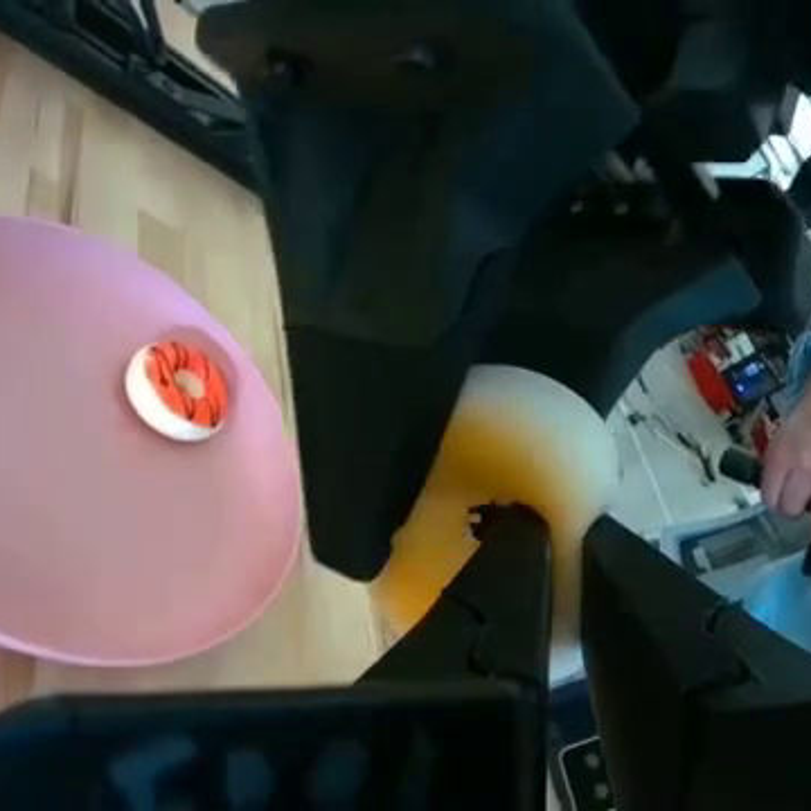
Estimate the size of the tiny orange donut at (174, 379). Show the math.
Physical size ≈ 4.7 cm
Opposite edges: (128, 366), (225, 414)
Size in pixels = √((225 - 128)² + (414 - 366)²) = 108 px
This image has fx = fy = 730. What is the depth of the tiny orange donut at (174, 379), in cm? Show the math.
Distance = focal length × physical size / size in pixels = 730 × 4.7 / 108 = 31.8 cm
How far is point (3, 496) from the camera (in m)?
0.261
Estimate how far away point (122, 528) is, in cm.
29.4
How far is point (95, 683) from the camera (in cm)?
25.9
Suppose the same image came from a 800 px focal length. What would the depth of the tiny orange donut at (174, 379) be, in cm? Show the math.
Distance = focal length × physical size / size in pixels = 800 × 4.7 / 108 = 34.8 cm
